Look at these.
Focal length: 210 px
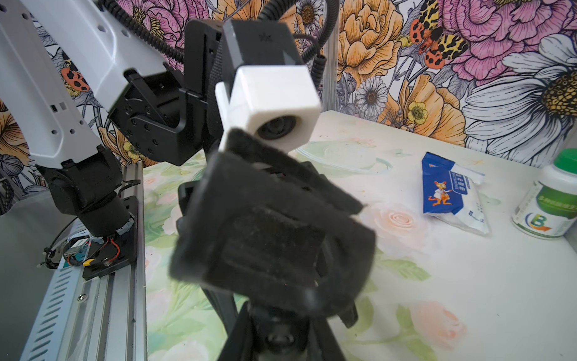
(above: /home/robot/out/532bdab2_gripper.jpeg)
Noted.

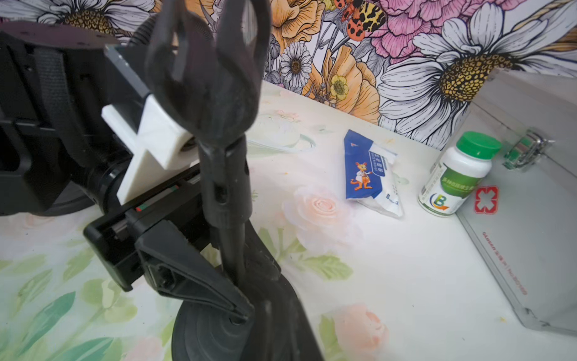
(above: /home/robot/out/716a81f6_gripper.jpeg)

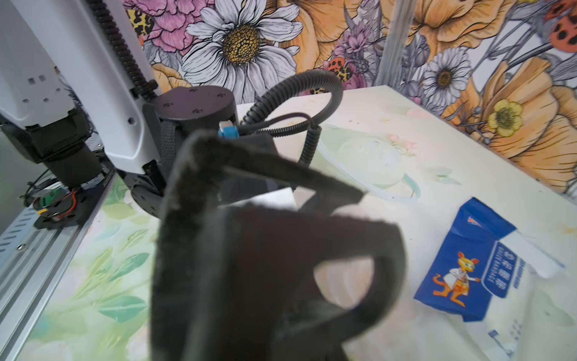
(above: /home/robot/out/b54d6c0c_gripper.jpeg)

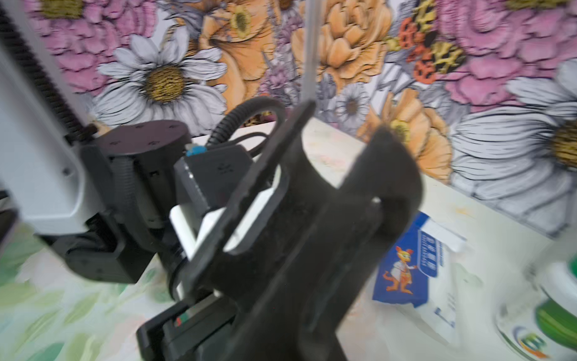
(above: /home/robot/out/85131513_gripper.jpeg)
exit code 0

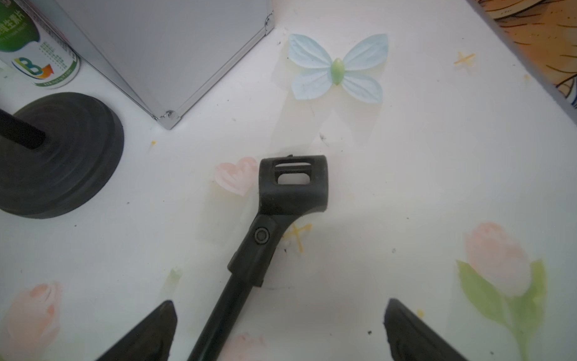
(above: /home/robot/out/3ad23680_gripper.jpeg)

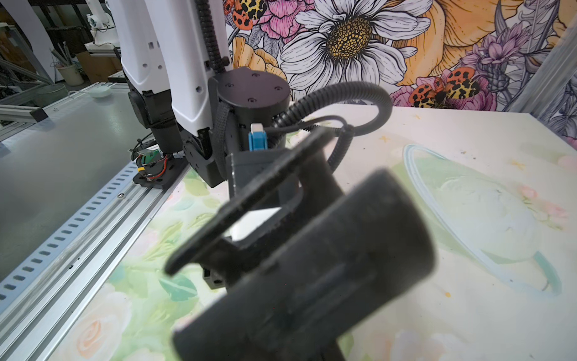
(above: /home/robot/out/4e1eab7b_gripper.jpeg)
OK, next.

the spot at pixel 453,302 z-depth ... 9.0 in.
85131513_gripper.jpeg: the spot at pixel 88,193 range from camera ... 6.1 in.
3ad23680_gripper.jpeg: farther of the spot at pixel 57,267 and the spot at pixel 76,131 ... The spot at pixel 76,131.
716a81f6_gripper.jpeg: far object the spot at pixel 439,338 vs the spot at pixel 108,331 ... The spot at pixel 439,338.
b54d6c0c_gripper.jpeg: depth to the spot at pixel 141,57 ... 6.8 in.
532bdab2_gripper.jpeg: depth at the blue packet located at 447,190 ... 13.4 in.
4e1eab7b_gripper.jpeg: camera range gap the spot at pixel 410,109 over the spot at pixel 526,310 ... 12.9 in.
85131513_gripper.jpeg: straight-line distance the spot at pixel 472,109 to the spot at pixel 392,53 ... 7.8 in.
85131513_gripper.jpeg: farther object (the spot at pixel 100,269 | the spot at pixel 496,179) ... The spot at pixel 496,179.
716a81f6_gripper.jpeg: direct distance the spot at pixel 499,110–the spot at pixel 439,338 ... 10.6 in.
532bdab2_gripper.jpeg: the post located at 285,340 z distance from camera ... 2.8 in.
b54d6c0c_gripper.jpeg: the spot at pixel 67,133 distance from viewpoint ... 11.2 in.
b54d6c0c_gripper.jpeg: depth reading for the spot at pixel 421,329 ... 8.1 in.
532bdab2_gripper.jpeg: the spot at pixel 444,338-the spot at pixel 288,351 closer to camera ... The spot at pixel 288,351.
